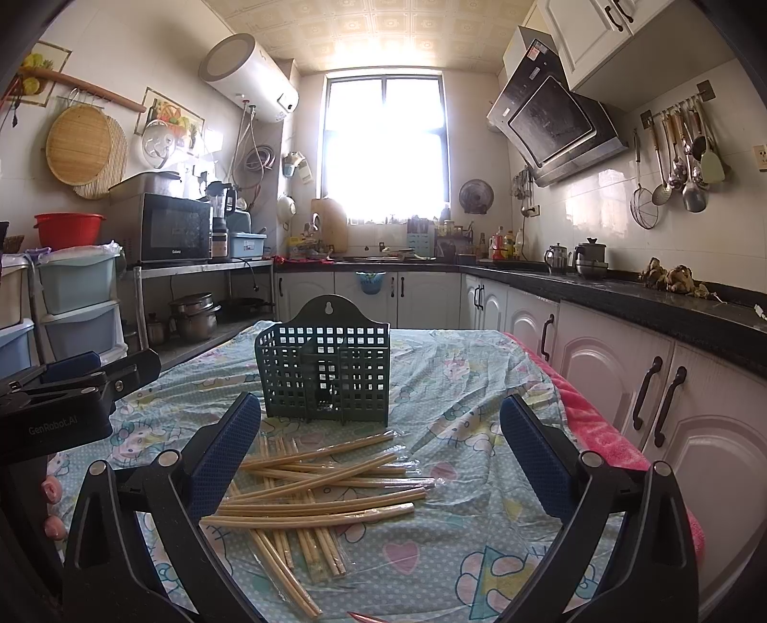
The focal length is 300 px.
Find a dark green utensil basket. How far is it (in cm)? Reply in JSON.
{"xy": [323, 364], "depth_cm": 36.4}
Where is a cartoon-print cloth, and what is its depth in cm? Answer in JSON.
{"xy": [456, 559], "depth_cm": 16.1}
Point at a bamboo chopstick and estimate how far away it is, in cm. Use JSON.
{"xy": [387, 435], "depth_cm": 34.1}
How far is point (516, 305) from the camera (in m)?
0.943
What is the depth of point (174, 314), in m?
1.125
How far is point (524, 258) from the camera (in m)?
1.875
